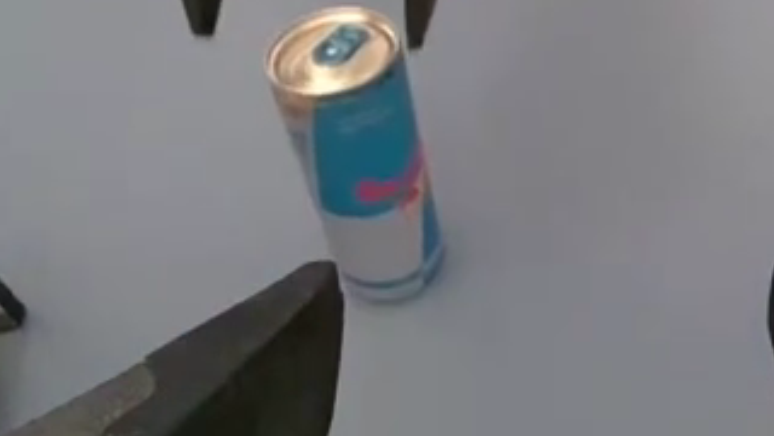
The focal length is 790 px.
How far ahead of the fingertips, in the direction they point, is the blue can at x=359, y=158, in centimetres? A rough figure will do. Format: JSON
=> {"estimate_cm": 20}
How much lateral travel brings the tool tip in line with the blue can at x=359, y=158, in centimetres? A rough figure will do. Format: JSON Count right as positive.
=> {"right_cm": -6}
